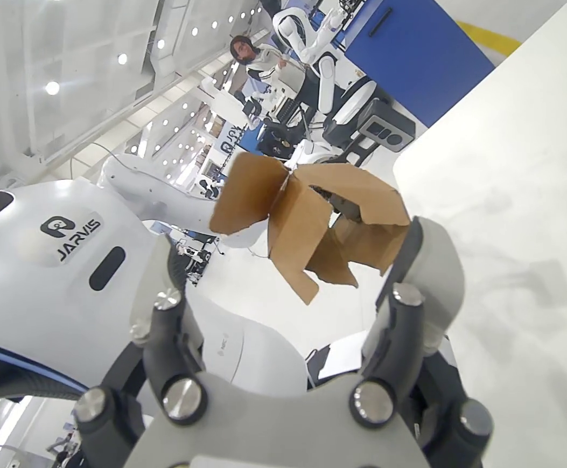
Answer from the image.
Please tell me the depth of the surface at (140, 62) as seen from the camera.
4.91 metres
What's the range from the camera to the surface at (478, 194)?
0.45 metres
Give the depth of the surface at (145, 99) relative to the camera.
5.38 metres
